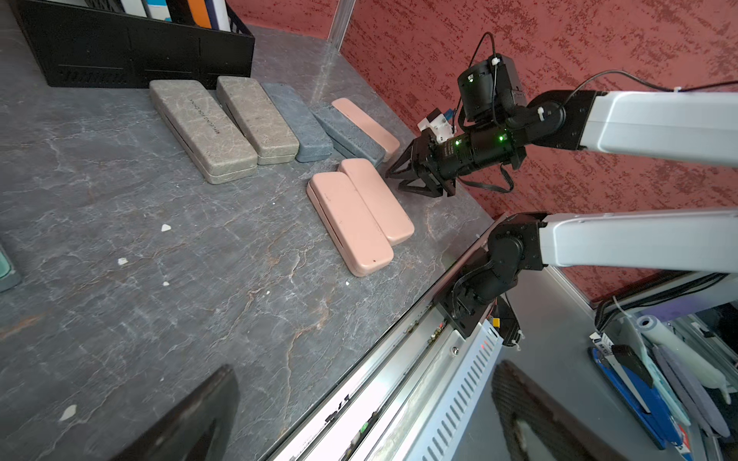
Question: What's the z-distance of point <180, 316> from the camera in cm?
Answer: 24.6 cm.

Question: Between point <600, 356> and point <299, 334>, which is further from where the shot was taken?
Answer: Point <600, 356> sits farther back.

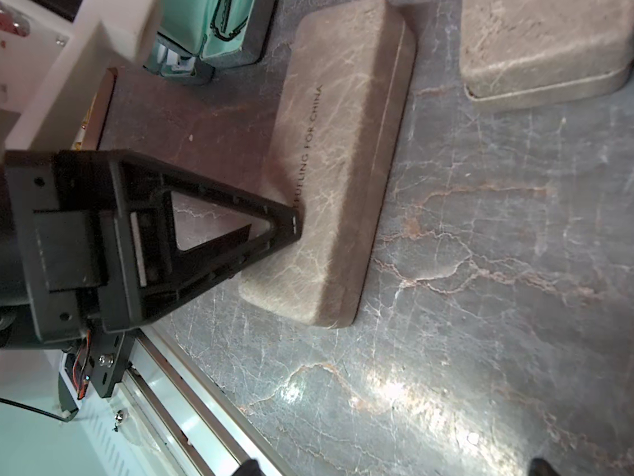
Question: What's the z-distance of point <46, 183> from the camera in cm?
Answer: 15.5 cm.

Question: Between point <453, 365> and point <419, 13>, which is further from where the shot was taken?
Answer: Point <419, 13> sits farther back.

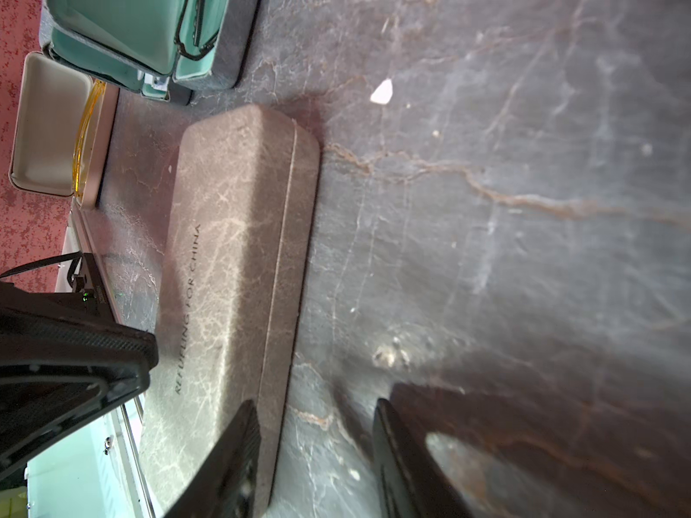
Question: What's the z-distance of point <350, 249> from the camera in cm?
Answer: 11.2 cm.

Question: Between point <584, 111> and point <41, 487>, which is further from where the shot was taken?
Answer: Point <41, 487> sits farther back.

